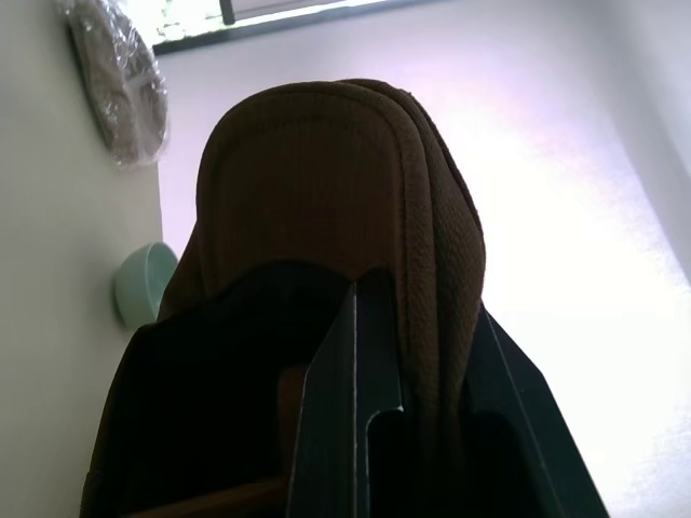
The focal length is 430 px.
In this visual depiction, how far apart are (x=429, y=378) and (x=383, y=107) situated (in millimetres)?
55

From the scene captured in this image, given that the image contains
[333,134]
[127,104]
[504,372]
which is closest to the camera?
[504,372]

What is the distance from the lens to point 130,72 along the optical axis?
577 mm

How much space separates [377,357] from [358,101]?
60 mm

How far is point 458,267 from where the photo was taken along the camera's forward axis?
0.066m

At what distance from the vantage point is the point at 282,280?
130 mm

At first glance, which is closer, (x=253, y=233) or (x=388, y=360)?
(x=388, y=360)

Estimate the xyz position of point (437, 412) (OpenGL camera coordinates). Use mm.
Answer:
(14, -22, -61)

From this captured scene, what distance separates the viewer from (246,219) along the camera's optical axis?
130 millimetres

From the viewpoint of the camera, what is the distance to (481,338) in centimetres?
6.6

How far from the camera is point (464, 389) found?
0.061m

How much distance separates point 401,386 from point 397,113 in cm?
5.3

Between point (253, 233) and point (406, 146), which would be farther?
point (253, 233)

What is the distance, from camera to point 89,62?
526mm

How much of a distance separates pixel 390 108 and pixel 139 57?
631mm

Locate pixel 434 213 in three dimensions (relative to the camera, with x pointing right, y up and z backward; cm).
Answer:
(1.6, 0.8, -7.1)

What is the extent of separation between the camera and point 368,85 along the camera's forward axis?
9.7cm

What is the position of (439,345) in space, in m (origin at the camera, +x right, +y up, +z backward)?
(0.015, -0.013, -0.064)

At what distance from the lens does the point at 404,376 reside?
0.203 ft

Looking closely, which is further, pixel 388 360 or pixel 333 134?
pixel 333 134

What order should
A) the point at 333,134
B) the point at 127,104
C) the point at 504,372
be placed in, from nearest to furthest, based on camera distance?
the point at 504,372
the point at 333,134
the point at 127,104
